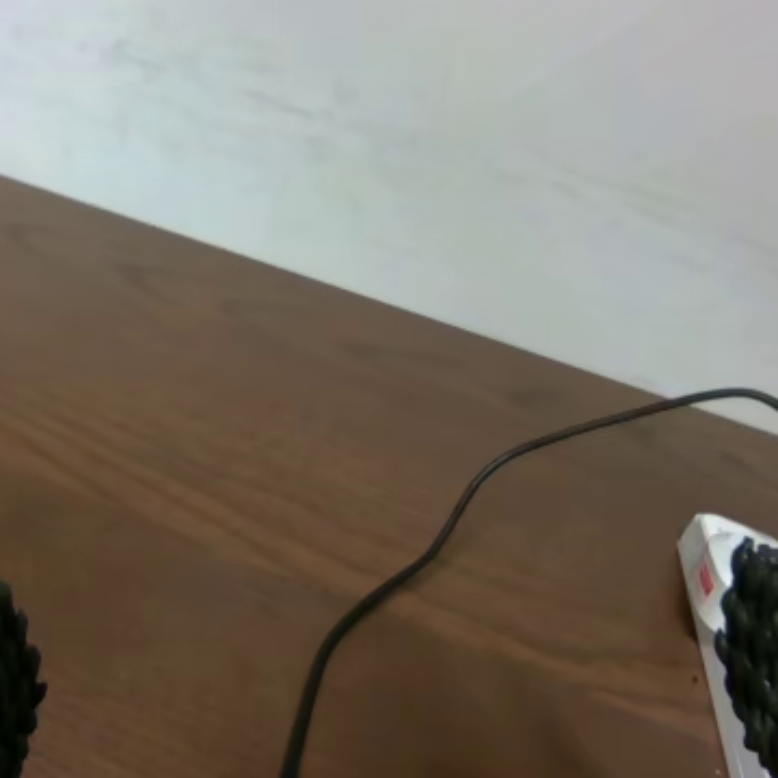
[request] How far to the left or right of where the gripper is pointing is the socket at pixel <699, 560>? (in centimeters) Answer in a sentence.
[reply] Measured left/right from the fingertips, the socket at pixel <699, 560> sits 17.3 centimeters to the right.
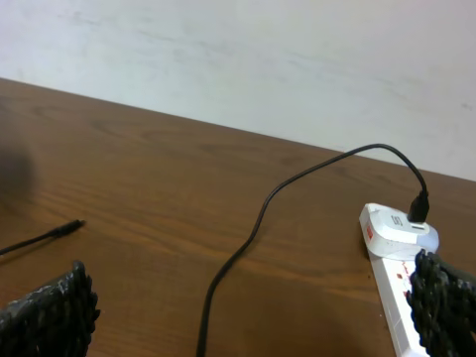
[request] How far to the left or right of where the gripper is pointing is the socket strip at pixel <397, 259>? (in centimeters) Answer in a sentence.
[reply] Measured left/right from the fingertips, the socket strip at pixel <397, 259> sits 15.6 centimeters to the right.
